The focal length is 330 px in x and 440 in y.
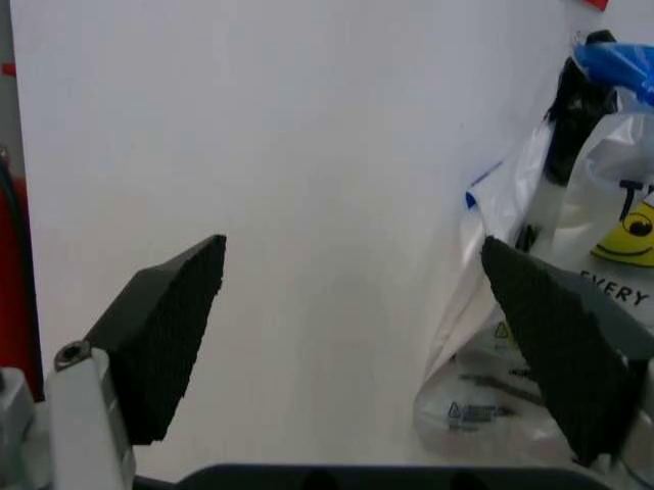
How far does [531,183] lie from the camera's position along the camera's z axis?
0.398 metres

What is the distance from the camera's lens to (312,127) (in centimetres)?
46.7

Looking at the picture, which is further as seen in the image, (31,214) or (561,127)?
(31,214)

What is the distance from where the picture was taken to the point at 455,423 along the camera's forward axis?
1.561 feet

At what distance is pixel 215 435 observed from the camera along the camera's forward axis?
0.559m

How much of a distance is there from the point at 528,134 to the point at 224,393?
1.772ft

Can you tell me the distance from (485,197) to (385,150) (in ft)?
0.457

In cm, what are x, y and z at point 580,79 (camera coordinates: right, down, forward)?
(30.5, -15.3, 39.5)

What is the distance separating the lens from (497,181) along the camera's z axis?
1.327ft

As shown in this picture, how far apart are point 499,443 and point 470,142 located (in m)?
0.333

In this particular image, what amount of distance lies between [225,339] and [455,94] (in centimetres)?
43.6

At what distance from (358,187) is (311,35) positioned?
168 mm

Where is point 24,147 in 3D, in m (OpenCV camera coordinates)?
(-0.471, -0.118, 0.510)

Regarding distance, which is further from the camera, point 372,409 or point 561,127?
point 372,409

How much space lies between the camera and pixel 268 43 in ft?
1.491

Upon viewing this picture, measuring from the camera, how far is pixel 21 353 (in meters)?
0.568

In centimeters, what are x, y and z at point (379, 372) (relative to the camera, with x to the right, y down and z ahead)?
(8.3, 14.4, 51.5)

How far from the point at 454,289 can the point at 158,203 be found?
0.440 metres

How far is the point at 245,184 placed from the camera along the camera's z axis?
19.21 inches

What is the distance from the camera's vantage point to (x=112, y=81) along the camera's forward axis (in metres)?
0.480
